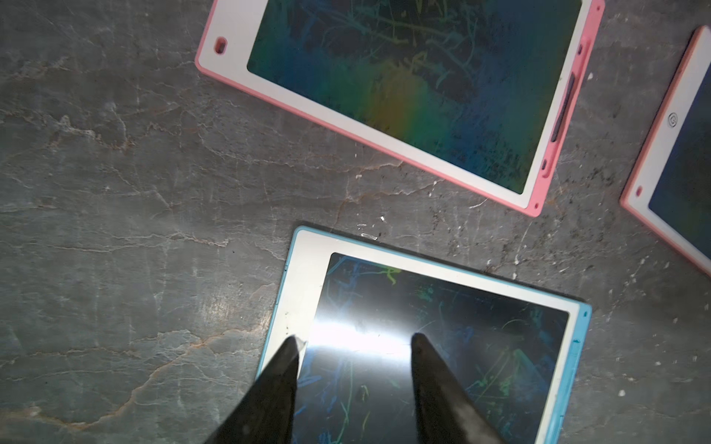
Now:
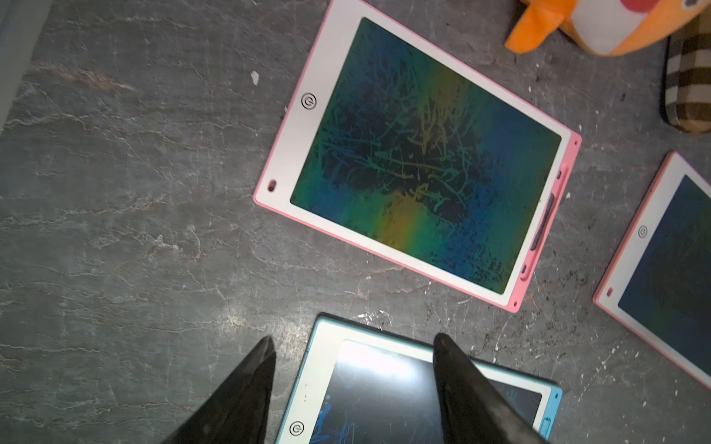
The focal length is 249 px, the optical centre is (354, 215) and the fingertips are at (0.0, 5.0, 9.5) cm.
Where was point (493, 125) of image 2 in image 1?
out of view
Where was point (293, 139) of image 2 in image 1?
out of view
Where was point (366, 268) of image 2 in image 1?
[355, 163]
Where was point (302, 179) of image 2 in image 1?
[262, 38]
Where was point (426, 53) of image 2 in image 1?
out of view
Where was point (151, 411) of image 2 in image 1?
[76, 360]
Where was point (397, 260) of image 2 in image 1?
[394, 151]
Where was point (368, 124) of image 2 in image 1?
out of view
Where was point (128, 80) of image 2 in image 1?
out of view
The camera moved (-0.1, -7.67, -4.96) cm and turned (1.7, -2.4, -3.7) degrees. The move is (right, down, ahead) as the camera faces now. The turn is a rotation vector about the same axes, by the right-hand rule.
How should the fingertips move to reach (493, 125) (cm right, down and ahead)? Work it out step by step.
Match in image 1: out of view, so can't triangulate
Depth by eye ≈ 24.6 cm
Right of the camera ≈ 13.8 cm
Down from the camera ≈ -8.3 cm
From the fingertips = (right, down, depth) − fingertips = (13.8, -8.3, 24.6) − (0.0, 5.0, 9.5) = (13.8, -13.3, 15.1) cm
Between the fingers? no
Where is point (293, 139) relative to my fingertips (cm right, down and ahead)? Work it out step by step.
Match in image 1: out of view, so can't triangulate
Depth by eye ≈ 21.5 cm
Right of the camera ≈ -5.3 cm
Down from the camera ≈ -6.1 cm
From the fingertips = (right, down, depth) − fingertips = (-5.3, -6.1, 21.5) − (0.0, 5.0, 9.5) = (-5.3, -11.1, 12.0) cm
Between the fingers? no
